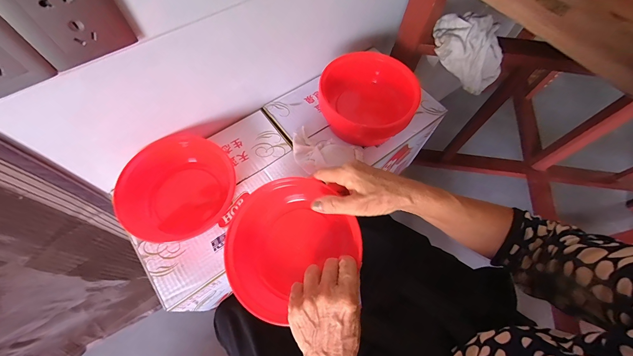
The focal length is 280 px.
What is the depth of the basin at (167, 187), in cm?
43.3
